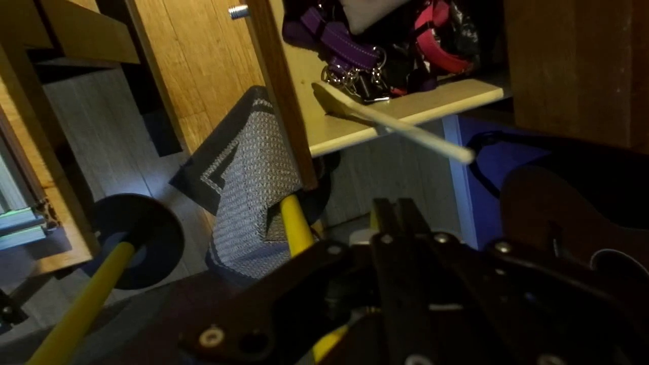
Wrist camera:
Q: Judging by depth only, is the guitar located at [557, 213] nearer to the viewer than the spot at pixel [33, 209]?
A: nope
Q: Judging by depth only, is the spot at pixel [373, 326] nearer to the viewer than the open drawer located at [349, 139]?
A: yep
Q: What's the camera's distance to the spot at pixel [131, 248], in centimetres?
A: 125 cm
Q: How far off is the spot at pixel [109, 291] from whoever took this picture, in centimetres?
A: 102 cm
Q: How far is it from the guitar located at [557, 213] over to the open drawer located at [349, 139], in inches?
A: 21 in
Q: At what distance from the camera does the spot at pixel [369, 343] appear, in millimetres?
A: 85 mm
